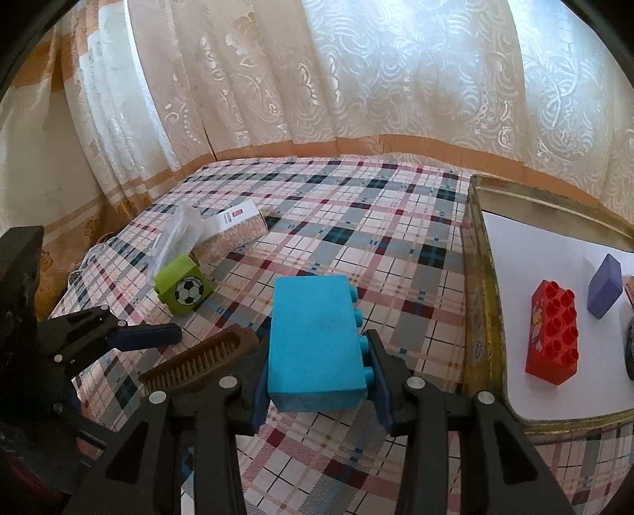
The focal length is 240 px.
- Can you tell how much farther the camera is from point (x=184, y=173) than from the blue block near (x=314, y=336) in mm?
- approx. 421 mm
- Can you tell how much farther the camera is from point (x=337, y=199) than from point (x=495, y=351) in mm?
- approx. 188 mm
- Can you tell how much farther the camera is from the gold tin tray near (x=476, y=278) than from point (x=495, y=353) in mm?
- approx. 48 mm
